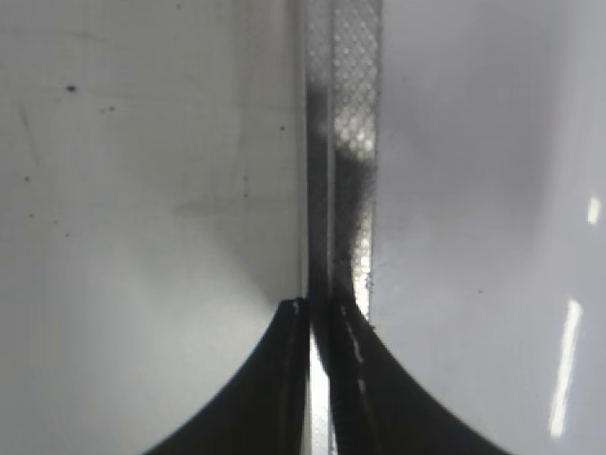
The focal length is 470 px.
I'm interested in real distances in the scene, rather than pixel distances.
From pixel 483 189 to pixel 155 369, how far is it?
10.8cm

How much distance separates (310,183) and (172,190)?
0.037 m

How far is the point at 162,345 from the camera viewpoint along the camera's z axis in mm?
139

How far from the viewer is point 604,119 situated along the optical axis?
0.122m

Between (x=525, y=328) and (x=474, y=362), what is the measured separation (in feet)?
0.061

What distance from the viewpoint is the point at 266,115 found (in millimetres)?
119

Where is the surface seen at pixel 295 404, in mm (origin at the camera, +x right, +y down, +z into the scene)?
(-1, 33, 88)

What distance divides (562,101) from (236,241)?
0.308 feet

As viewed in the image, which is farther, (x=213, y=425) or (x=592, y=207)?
(x=592, y=207)

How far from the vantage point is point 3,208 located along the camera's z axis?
11.9 cm

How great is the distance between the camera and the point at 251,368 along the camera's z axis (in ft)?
0.287

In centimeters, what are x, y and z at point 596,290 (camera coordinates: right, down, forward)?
(8.9, 1.9, 14.4)

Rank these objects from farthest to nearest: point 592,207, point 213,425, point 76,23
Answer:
1. point 592,207
2. point 76,23
3. point 213,425

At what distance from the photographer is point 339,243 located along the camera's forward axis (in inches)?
5.06

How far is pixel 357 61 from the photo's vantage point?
113 mm

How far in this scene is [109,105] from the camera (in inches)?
4.36

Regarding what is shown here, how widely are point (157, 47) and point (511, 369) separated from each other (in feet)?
0.456

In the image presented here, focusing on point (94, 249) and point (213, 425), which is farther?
point (94, 249)

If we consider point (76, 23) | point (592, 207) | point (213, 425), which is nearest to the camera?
point (213, 425)

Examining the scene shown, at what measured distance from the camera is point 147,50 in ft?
0.339

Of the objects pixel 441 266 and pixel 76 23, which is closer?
pixel 76 23

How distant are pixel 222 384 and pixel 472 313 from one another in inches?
3.11

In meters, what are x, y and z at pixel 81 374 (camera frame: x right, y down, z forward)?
(-0.065, 0.043, 0.140)
